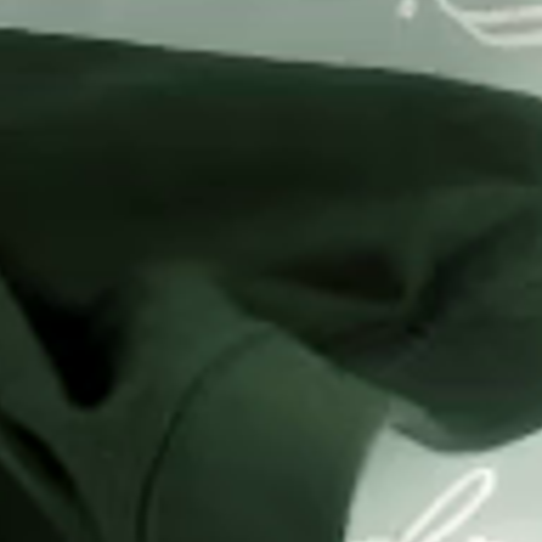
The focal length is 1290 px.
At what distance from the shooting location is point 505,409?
10.15 inches

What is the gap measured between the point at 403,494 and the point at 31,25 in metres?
0.128

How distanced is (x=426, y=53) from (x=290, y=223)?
4.1 centimetres

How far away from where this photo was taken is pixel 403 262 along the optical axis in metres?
0.248

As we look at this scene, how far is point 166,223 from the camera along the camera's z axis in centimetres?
25.2

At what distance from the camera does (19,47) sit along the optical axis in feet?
0.842

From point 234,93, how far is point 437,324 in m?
0.059

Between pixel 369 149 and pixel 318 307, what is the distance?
0.032 metres

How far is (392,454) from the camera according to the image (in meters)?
0.282

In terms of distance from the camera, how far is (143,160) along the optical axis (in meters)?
0.253

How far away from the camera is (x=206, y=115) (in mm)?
253

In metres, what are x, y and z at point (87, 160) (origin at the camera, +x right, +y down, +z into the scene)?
(-0.036, -0.022, 0.254)

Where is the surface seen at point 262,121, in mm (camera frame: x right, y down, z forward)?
(-2, -29, 252)

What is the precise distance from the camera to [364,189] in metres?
0.249

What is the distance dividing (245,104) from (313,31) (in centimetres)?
1.9

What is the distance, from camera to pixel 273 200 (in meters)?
0.251

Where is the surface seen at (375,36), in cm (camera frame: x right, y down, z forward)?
(1.9, -4.4, 25.0)

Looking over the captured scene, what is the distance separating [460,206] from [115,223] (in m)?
0.066
